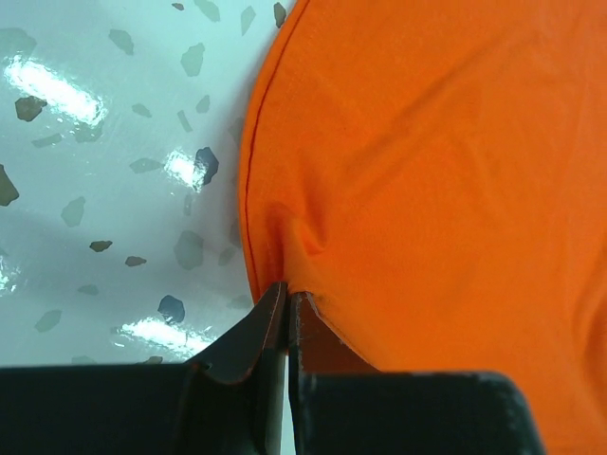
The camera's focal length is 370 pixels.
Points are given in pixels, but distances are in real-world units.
Prompt: What distance separates pixel (262,143) from pixel (285,264)?
Response: 6.6 centimeters.

Prompt: What depth would a depth sensor at the camera report for pixel (443,171)?
Response: 26.9 centimeters.

Prompt: What is the distance between the camera and pixel (285,264)?
Response: 19.4 centimeters.

Prompt: How far back from the lens is pixel (262,143)?
Response: 19.8 centimeters.

Prompt: Am I right that pixel (401,224) is closer to the camera than pixel (52,154), or not?
Response: No.

Prompt: Give me the depth of pixel (301,63).
Response: 20.4 centimeters.

Prompt: Pixel (175,311) — depth?
Response: 18.7 centimeters.

